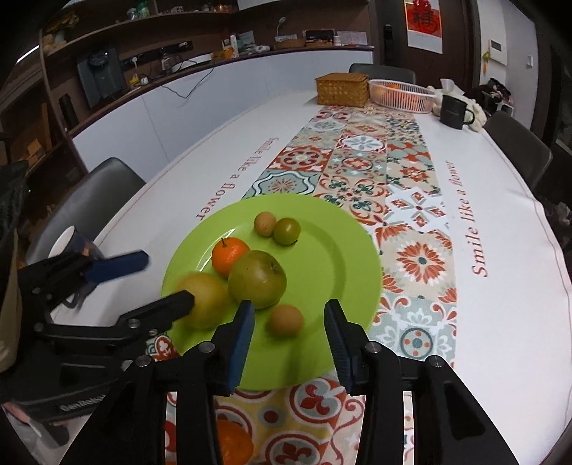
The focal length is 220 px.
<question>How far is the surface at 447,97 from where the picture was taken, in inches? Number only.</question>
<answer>16.8</answer>
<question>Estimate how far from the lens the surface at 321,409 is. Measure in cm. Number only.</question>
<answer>13.6</answer>
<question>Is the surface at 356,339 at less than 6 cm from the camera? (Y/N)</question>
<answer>N</answer>
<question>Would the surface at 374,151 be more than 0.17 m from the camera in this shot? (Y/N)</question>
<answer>Y</answer>
